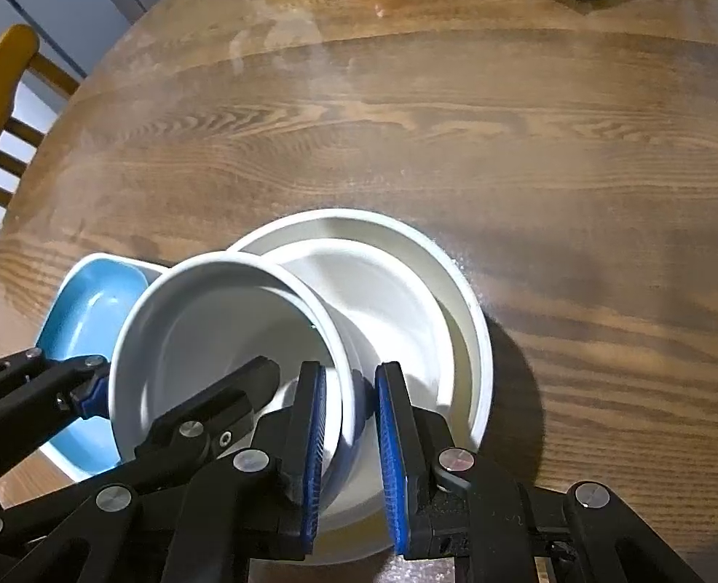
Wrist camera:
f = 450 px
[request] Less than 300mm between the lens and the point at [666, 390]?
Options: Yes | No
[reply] Yes
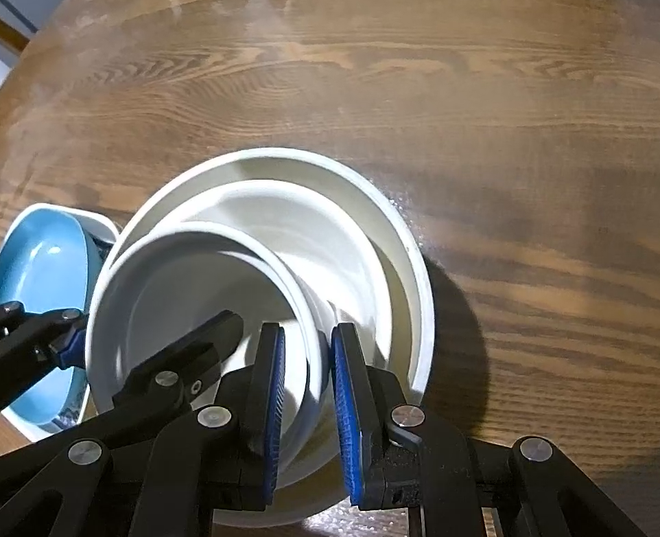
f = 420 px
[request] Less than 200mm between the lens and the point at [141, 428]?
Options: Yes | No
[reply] Yes
